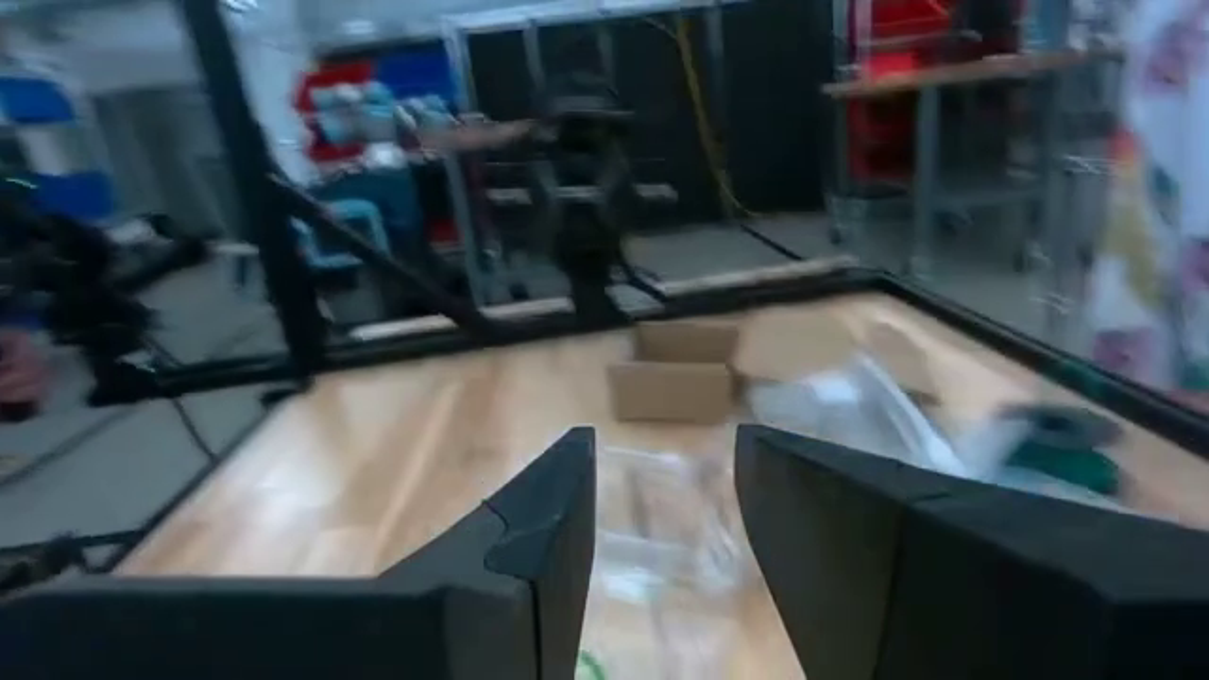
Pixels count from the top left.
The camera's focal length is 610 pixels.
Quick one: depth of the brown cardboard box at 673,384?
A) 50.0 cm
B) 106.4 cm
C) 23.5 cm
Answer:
A
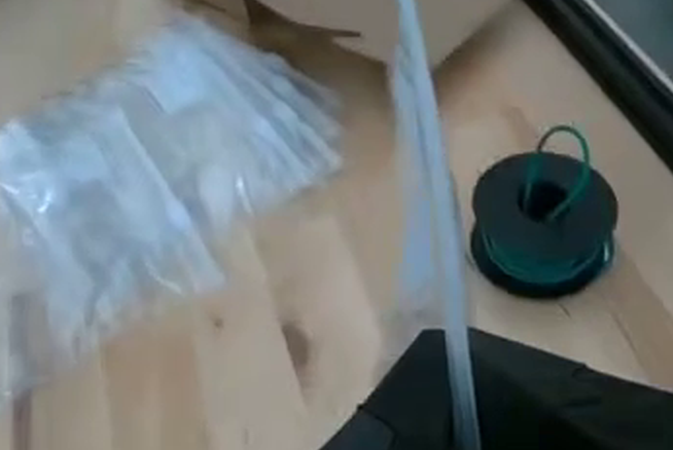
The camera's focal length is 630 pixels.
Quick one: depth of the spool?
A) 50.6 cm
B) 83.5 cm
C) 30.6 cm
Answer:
C
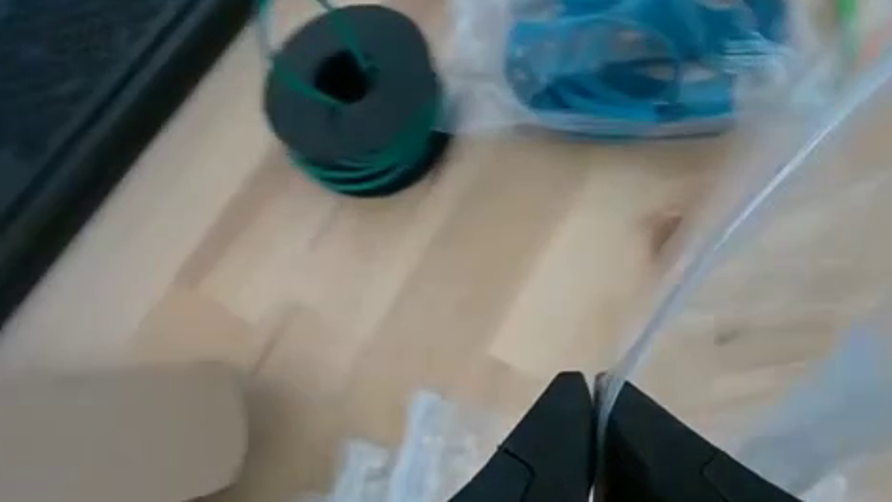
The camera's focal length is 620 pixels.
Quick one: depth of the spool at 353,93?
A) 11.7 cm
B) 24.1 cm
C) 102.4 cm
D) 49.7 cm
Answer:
B
